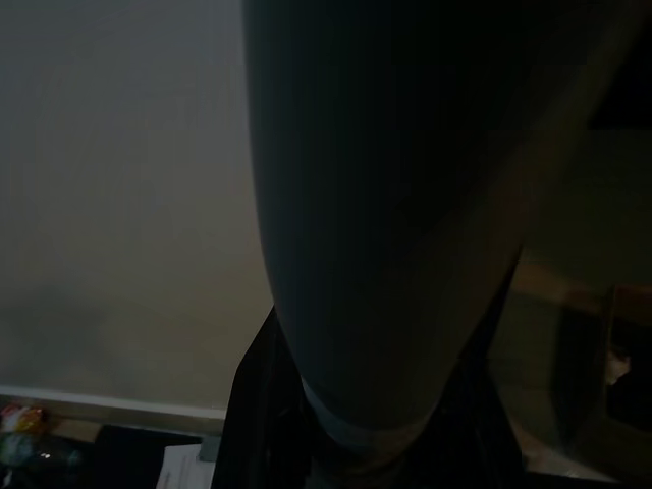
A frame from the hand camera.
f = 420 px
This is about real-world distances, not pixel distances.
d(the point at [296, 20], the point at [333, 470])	7 cm
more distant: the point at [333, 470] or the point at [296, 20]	the point at [333, 470]
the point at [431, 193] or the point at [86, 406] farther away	the point at [86, 406]
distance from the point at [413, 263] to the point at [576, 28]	3 cm
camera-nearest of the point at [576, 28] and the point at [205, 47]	the point at [576, 28]
